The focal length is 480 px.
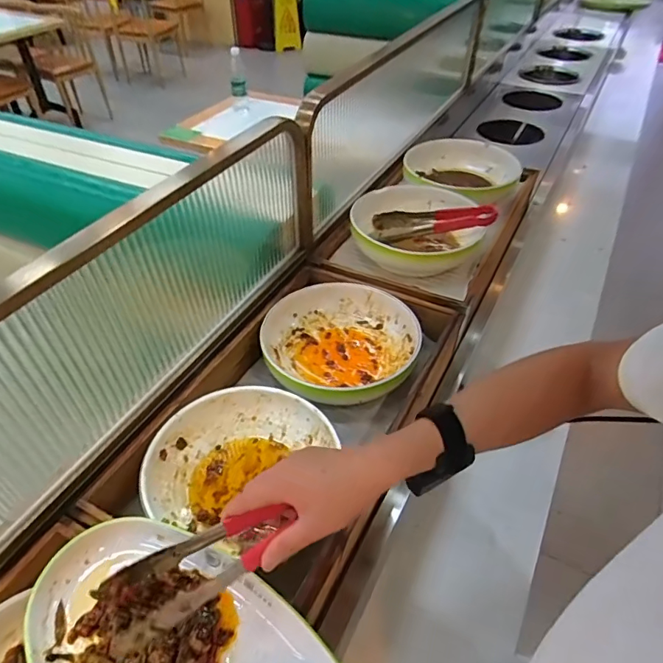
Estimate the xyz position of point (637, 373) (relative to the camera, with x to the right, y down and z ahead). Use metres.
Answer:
(0.229, 0.033, 0.369)

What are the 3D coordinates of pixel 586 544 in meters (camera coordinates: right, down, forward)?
(0.794, 0.667, 1.479)

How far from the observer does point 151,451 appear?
0.598 m

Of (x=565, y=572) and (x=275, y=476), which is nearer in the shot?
(x=275, y=476)

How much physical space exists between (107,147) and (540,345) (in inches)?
45.74

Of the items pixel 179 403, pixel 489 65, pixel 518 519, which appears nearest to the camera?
pixel 179 403

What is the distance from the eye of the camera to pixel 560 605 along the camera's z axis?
1369 mm

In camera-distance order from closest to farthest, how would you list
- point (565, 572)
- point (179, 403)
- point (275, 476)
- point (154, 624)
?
point (154, 624)
point (275, 476)
point (179, 403)
point (565, 572)

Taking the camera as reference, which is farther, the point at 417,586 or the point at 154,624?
the point at 417,586

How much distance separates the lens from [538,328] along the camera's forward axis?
130.0 centimetres

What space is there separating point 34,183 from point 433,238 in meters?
0.848

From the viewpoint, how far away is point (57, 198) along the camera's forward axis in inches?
40.49

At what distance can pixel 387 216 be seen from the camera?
0.978 meters

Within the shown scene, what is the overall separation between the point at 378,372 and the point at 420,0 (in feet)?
7.393

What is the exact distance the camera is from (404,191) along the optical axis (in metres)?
1.004

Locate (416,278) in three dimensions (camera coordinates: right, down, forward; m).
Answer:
(0.154, -0.094, 0.899)

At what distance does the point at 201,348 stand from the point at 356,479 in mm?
380

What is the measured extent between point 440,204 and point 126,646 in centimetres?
89.7

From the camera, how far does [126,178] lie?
1035mm

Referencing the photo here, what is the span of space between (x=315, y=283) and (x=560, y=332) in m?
0.765

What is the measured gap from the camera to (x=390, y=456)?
430 mm

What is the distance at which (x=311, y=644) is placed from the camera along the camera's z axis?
1.345 ft

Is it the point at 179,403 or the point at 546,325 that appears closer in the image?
the point at 179,403
